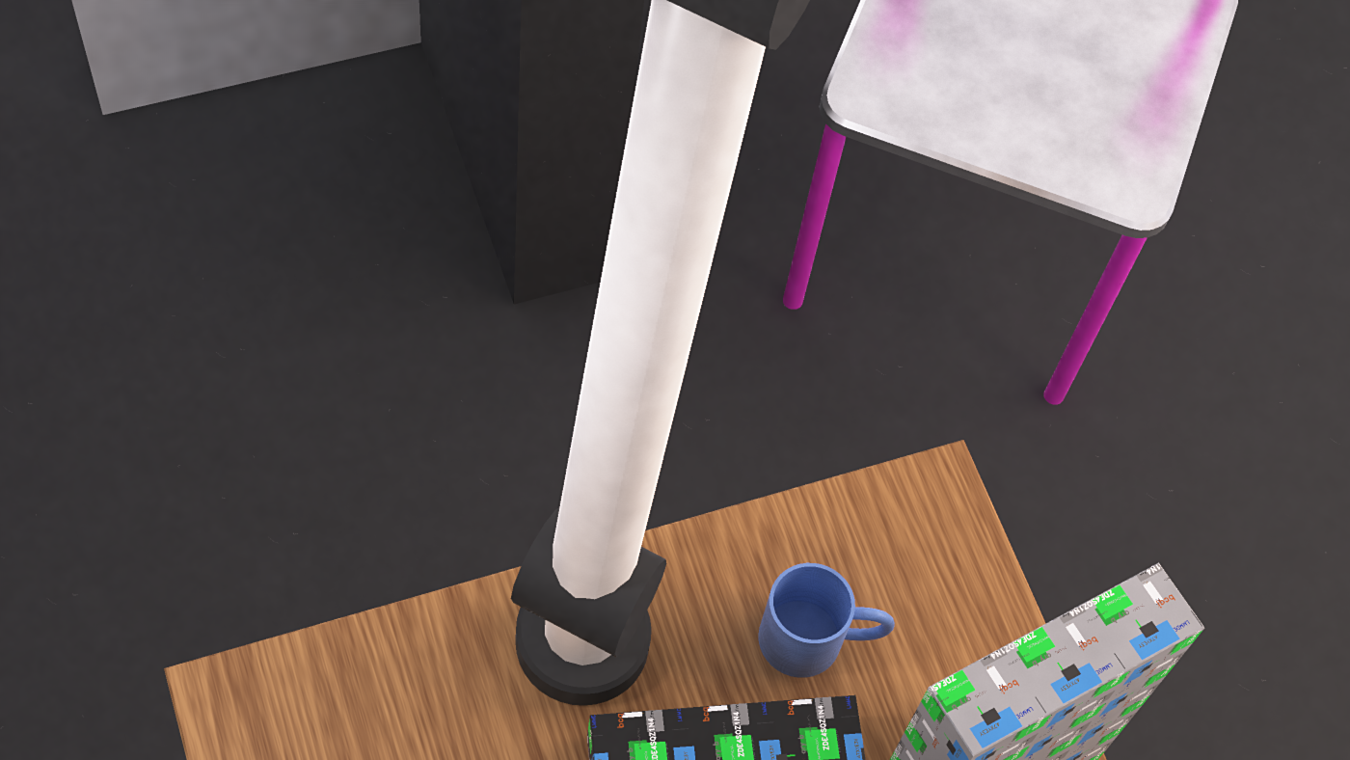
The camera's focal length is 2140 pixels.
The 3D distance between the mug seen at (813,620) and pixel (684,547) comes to 0.12 m.
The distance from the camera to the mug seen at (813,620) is 1.75 m.
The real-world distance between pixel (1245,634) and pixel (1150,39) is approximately 0.78 m.
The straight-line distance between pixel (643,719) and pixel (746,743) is 0.08 m.
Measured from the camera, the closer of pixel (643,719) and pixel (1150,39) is pixel (643,719).
